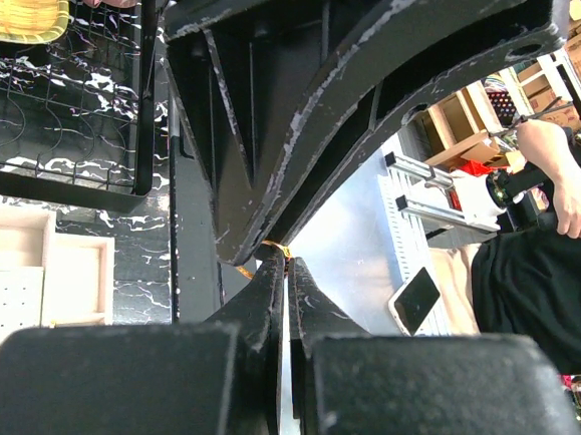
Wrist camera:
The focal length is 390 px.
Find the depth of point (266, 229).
around 13.3 cm
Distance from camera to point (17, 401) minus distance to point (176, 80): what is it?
around -9.9 cm
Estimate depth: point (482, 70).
around 10.3 cm
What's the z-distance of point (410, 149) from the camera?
around 264.3 cm
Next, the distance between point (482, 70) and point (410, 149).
around 268.6 cm
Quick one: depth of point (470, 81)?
around 10.9 cm
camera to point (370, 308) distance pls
around 68.1 cm
